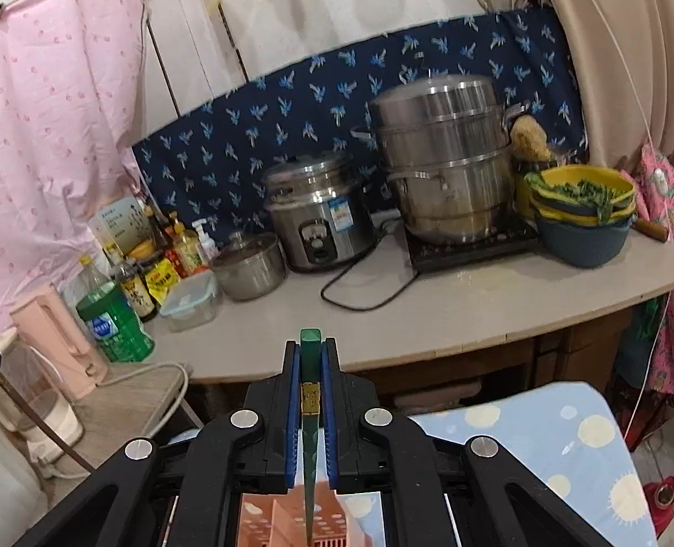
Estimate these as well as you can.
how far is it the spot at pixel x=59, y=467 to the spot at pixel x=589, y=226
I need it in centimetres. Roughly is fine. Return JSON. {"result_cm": 100}
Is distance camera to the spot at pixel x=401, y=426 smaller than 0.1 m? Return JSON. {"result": true}
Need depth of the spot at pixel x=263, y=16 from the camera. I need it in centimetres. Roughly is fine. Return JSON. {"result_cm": 84}
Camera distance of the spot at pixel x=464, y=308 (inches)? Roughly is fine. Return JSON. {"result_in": 22}
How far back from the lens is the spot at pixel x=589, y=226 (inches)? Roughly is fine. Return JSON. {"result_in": 18}
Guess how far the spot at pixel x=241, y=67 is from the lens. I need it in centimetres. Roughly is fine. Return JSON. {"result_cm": 93}
